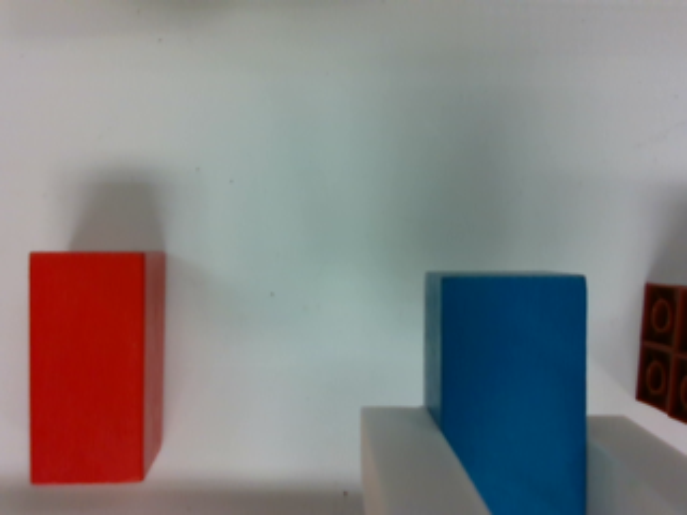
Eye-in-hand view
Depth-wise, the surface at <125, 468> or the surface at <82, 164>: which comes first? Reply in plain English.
Between the surface at <125, 468> and the surface at <82, 164>, the lens is nearest to the surface at <125, 468>.

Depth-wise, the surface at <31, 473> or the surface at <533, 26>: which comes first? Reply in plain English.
Between the surface at <31, 473> and the surface at <533, 26>, the lens is nearest to the surface at <31, 473>.

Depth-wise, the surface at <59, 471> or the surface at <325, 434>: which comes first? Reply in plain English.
Between the surface at <59, 471> and the surface at <325, 434>, the lens is nearest to the surface at <59, 471>.

